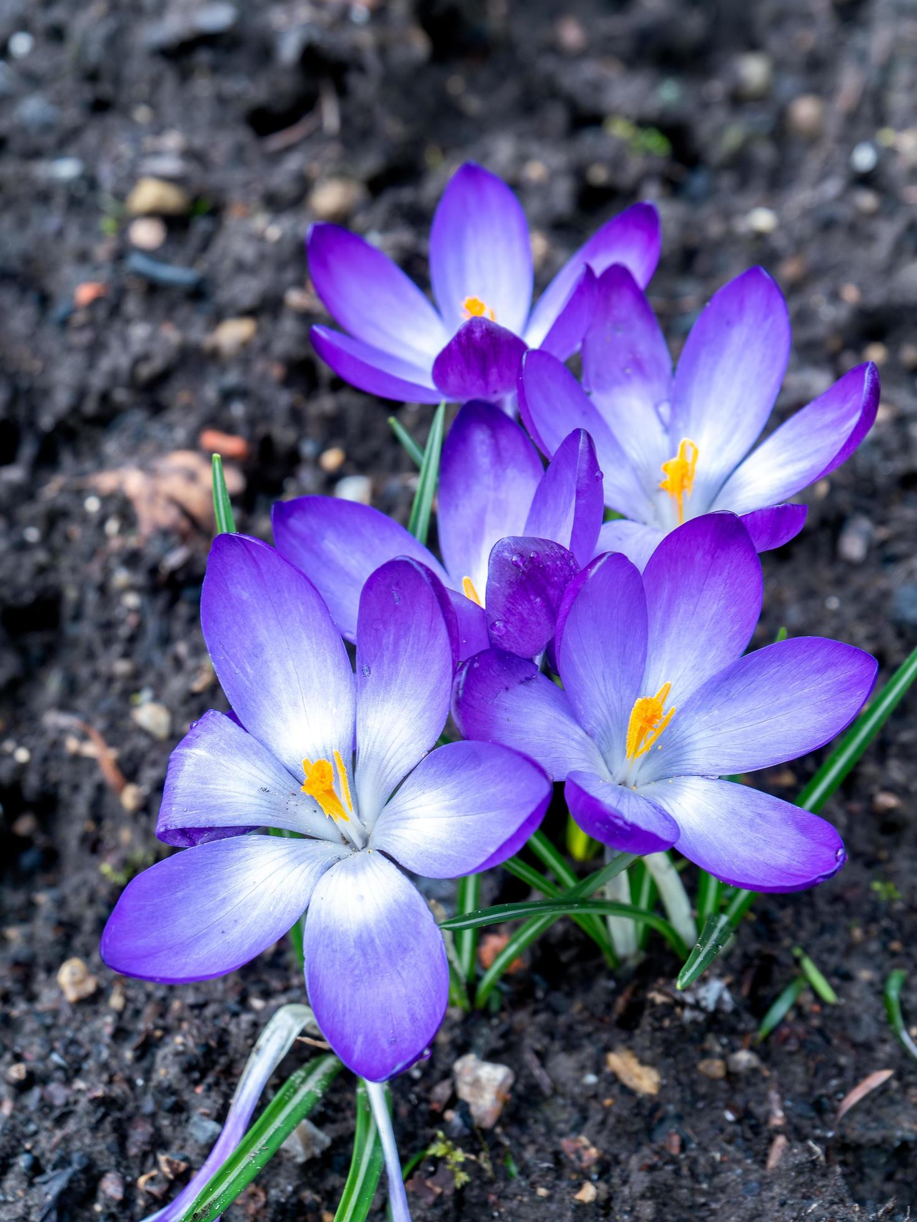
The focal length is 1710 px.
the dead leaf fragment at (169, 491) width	1.4 centimeters
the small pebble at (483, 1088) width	0.8 centimeters
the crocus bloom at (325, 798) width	6.0 centimeters
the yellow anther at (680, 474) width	0.4 centimeters
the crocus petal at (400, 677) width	1.2 centimeters
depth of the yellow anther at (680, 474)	23.6 centimeters
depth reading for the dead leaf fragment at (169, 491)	30.6 centimeters
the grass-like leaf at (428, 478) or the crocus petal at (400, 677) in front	the crocus petal
